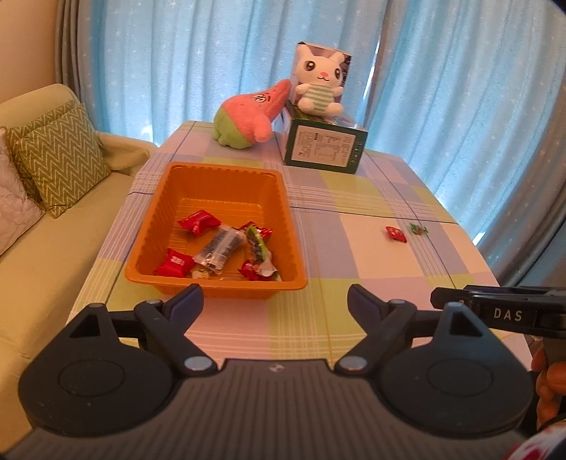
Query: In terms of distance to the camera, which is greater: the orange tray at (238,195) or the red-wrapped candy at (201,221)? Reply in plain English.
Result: In this photo, of the orange tray at (238,195) and the red-wrapped candy at (201,221), the more distant one is the orange tray.
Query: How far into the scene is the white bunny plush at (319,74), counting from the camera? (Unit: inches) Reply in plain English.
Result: The white bunny plush at (319,74) sits 22.1 inches from the camera.
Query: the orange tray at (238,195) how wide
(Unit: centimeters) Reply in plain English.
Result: The width across the orange tray at (238,195) works out to 21.5 centimeters.
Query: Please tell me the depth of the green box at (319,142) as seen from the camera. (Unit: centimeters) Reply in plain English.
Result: The estimated depth of the green box at (319,142) from the camera is 63.7 centimeters.
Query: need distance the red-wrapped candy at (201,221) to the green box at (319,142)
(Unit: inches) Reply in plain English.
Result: The direct distance between the red-wrapped candy at (201,221) and the green box at (319,142) works out to 14.9 inches.
